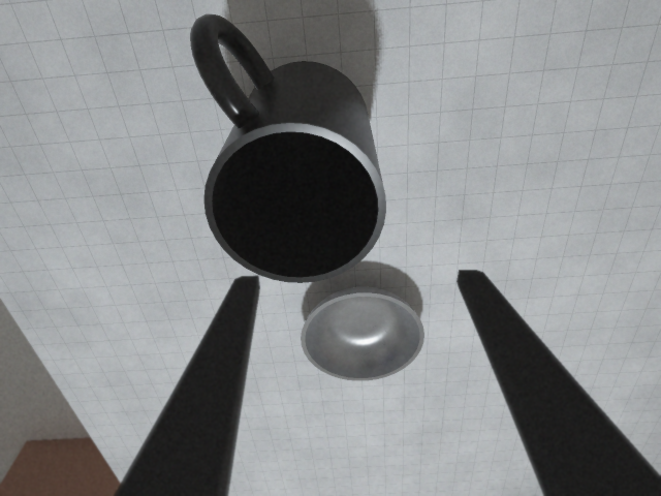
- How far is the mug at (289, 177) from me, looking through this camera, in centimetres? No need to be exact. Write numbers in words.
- Twenty-six centimetres
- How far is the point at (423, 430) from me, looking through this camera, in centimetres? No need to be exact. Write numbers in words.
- Forty-one centimetres
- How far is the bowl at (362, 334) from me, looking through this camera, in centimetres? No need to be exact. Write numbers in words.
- Thirty-three centimetres
